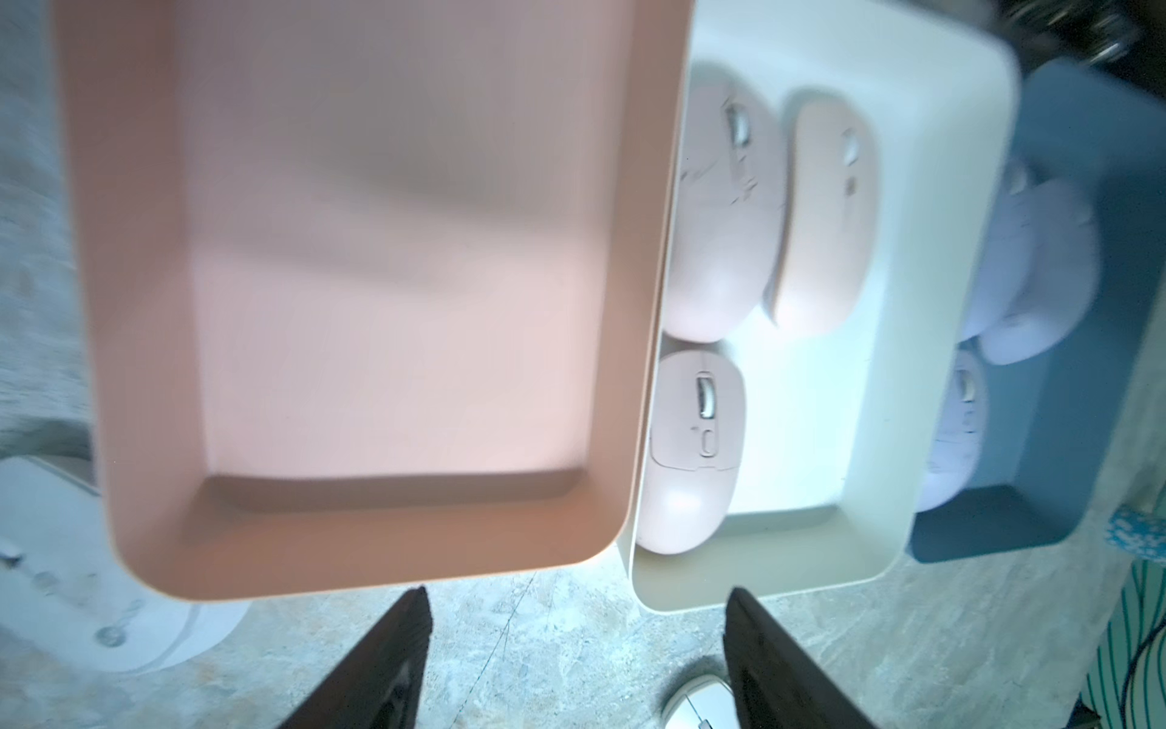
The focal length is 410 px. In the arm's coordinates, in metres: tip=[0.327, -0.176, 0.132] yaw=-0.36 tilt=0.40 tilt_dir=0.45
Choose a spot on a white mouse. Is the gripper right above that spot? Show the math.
White mouse: pixel (698, 403)
Where the gripper would land: (508, 434)
Offset right in the picture: about 0.093 m
Offset up in the picture: about 0.014 m
Picture right, in the arm's axes = (cos(yaw), sin(yaw)) = (cos(-0.36), sin(-0.36)) = (0.936, -0.352)
Picture up, in the arm's axes = (-sin(yaw), cos(yaw)) = (0.352, 0.936)
Move = offset right * picture right + offset up * picture up = 0.093 * (0.936, -0.352) + 0.014 * (0.352, 0.936) = (0.092, -0.020) m
Target = tip + move = (0.327, -0.176) + (0.092, -0.020) = (0.419, -0.196) m
Distance to move = sqrt(0.092^2 + (-0.020)^2) = 0.094 m
Lined up (within 0.02 m)? 0.094 >= 0.02, so no
